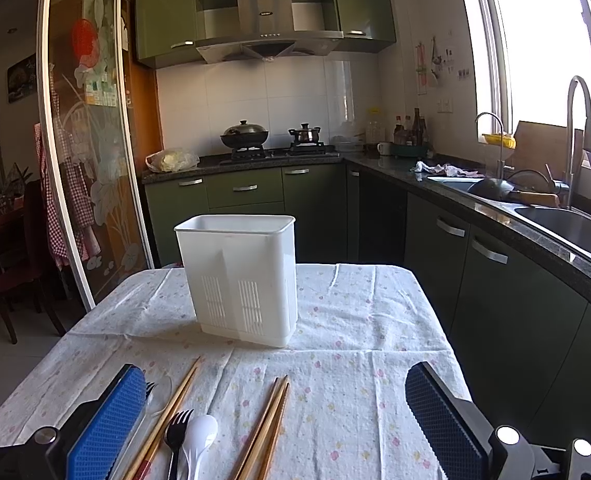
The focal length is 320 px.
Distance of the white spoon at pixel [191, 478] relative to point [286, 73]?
251.2 centimeters

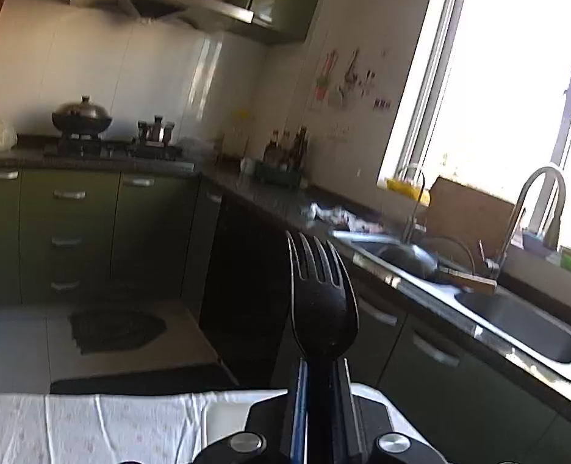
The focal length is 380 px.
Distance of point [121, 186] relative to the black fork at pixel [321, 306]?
166.2 centimeters

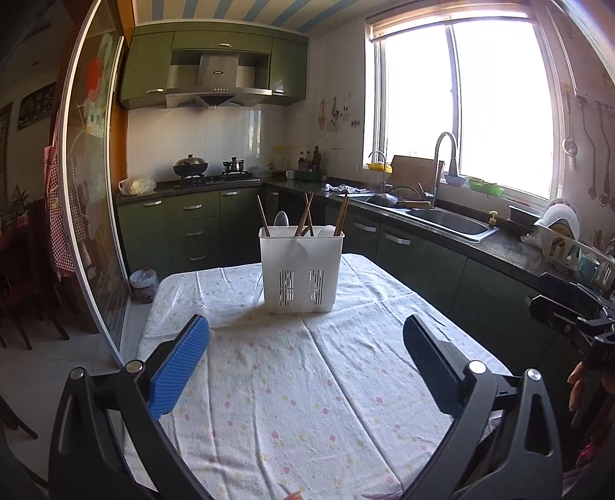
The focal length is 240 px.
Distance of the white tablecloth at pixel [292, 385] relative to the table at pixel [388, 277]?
39.9 centimeters

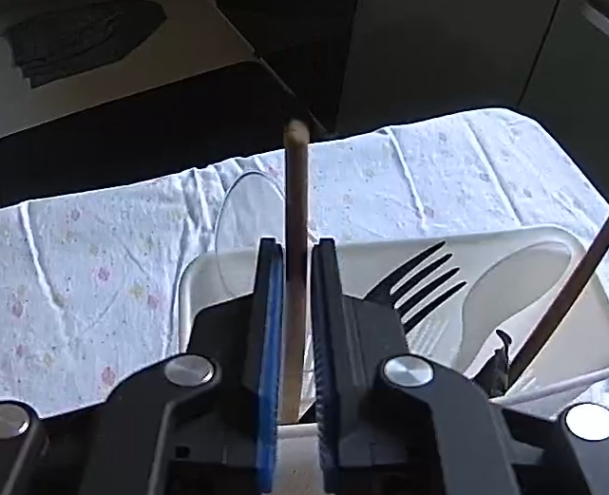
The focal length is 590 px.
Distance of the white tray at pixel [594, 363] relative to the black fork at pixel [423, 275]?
6.8 centimeters

